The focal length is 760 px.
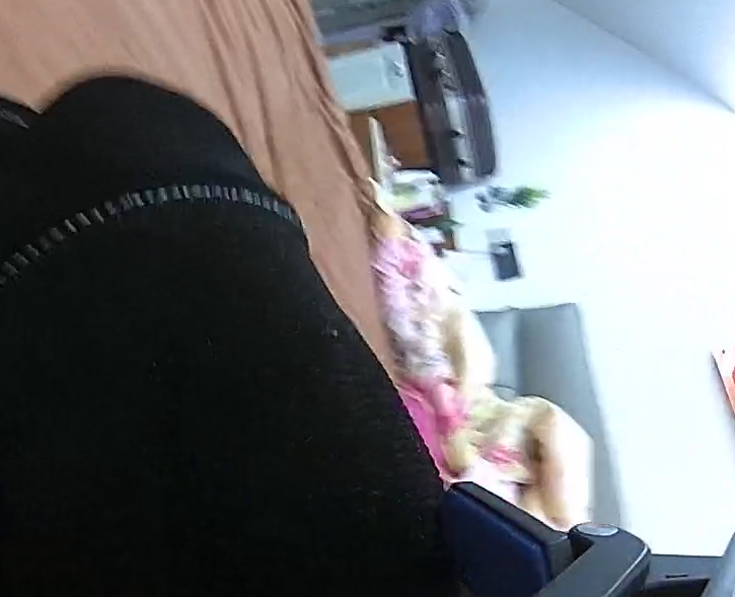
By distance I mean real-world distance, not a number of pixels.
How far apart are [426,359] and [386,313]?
11.1cm

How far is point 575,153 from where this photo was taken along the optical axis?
8.256ft

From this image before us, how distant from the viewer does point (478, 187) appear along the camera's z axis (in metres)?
2.50

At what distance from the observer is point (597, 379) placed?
193.5 cm

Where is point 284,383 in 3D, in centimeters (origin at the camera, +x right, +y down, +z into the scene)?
(-1.4, 1.5, 13.2)

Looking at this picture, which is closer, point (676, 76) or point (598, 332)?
point (598, 332)

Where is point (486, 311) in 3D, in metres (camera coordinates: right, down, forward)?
(0.314, 0.034, 1.974)

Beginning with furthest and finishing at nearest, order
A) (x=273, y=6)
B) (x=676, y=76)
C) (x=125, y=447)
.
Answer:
(x=676, y=76) > (x=273, y=6) > (x=125, y=447)

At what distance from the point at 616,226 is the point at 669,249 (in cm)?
18.7

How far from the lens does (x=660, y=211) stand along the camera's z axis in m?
2.28

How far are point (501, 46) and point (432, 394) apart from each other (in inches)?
84.15

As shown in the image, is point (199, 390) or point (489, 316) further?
point (489, 316)

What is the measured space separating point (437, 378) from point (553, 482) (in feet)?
1.04

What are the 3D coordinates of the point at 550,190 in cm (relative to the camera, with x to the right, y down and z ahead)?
(61.1, -35.1, 242.2)

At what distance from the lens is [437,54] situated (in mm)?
2462

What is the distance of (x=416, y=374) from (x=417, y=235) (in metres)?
0.37

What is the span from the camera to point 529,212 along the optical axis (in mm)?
2374

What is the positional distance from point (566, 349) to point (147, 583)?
6.173ft

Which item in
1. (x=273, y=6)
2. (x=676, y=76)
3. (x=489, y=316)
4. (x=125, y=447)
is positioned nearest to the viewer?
(x=125, y=447)

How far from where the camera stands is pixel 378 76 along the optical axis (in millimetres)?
2396

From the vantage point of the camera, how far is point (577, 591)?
8.5 cm

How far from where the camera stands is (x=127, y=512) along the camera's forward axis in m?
0.12
